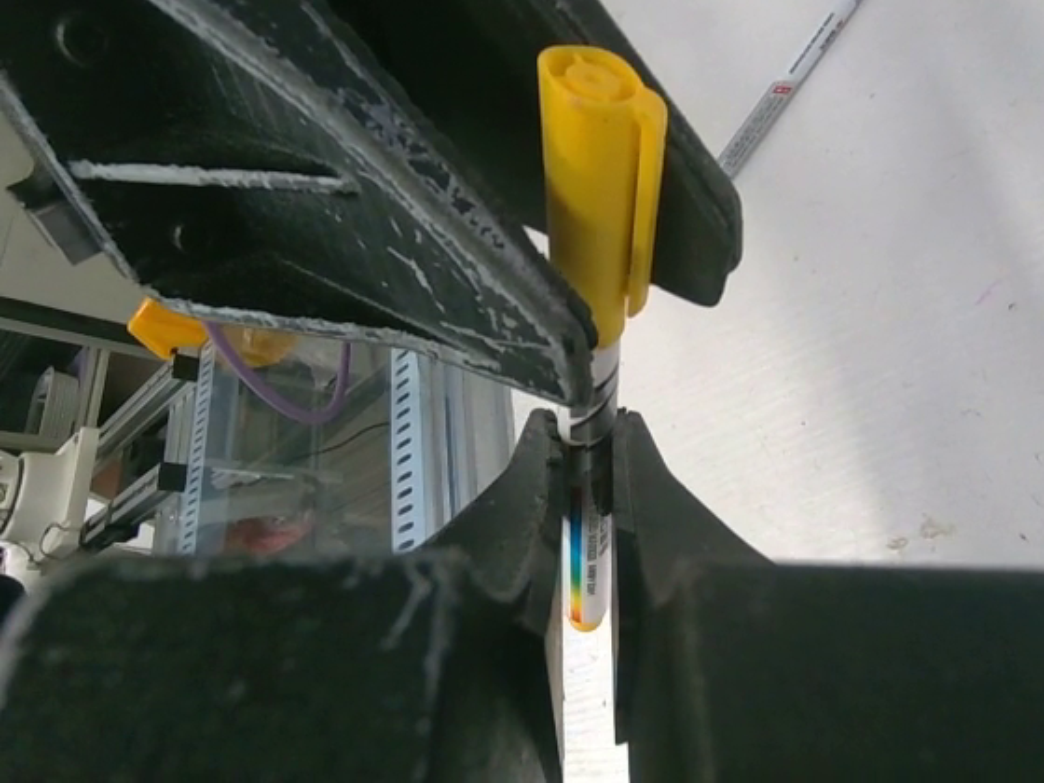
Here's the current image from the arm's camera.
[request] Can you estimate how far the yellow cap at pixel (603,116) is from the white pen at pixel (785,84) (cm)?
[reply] Approx. 27.7 centimetres
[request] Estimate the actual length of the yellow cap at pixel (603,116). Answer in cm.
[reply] Approx. 4.1 centimetres
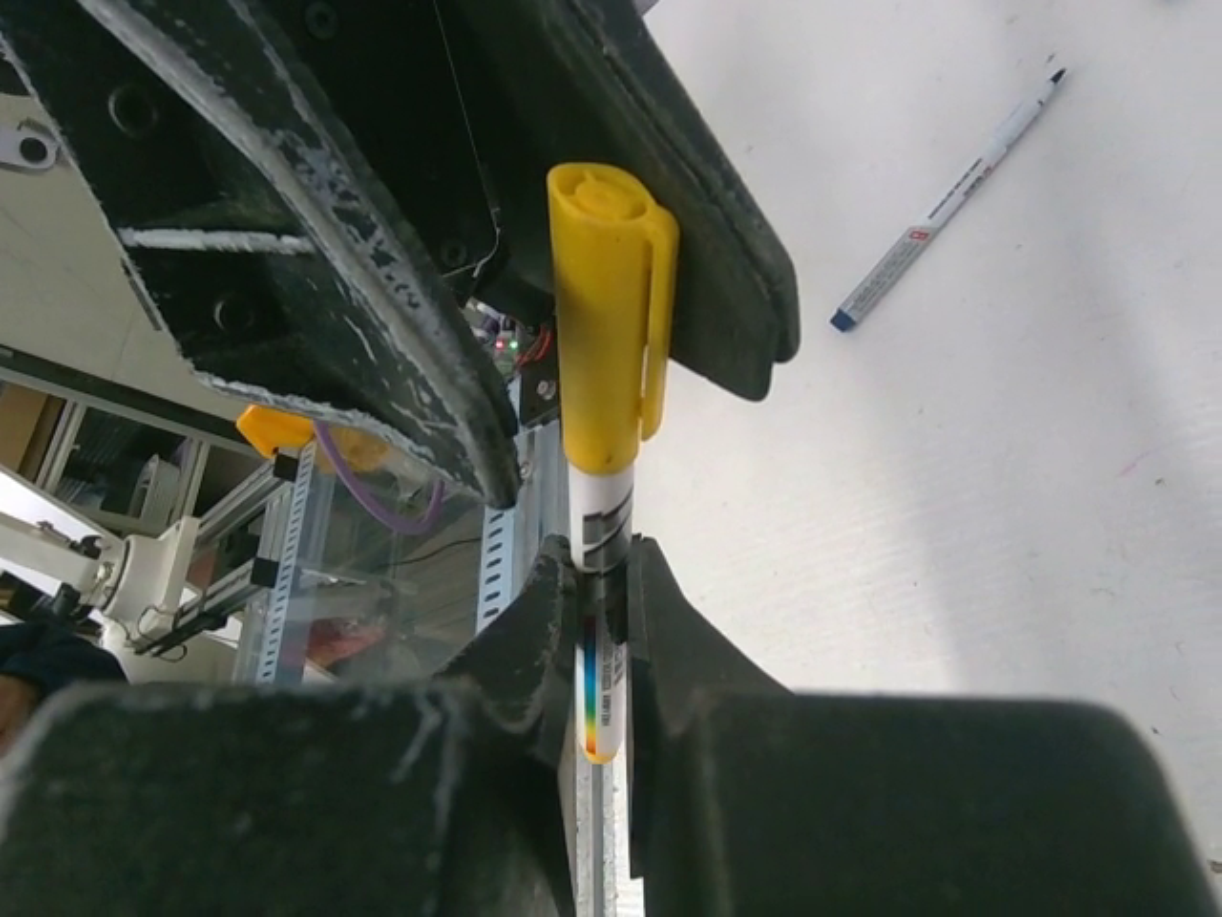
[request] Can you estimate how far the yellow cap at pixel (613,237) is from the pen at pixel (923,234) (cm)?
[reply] Approx. 29.0 centimetres
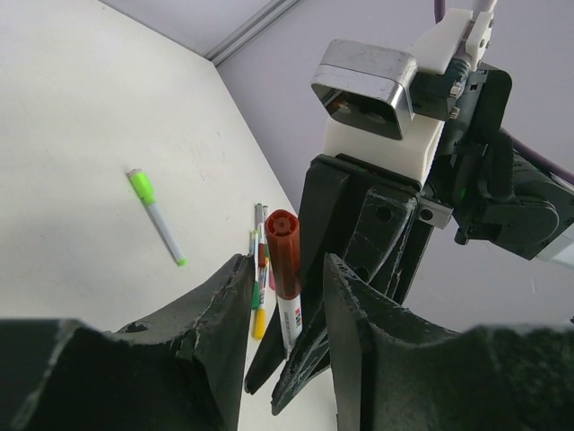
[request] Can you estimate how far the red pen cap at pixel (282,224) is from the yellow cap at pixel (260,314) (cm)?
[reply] Approx. 35.1 centimetres
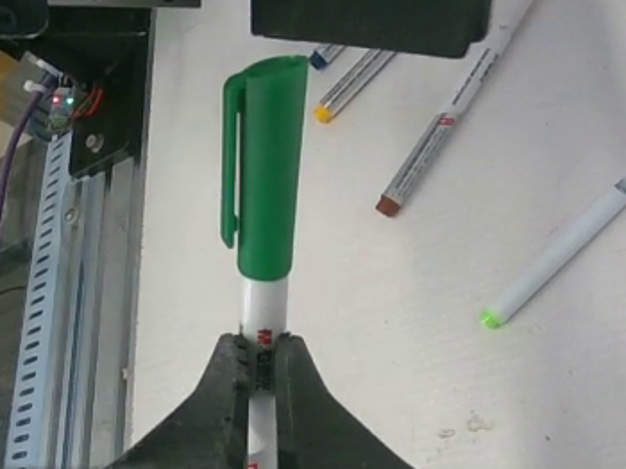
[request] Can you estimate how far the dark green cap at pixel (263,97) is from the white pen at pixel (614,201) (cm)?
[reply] Approx. 19.5 centimetres
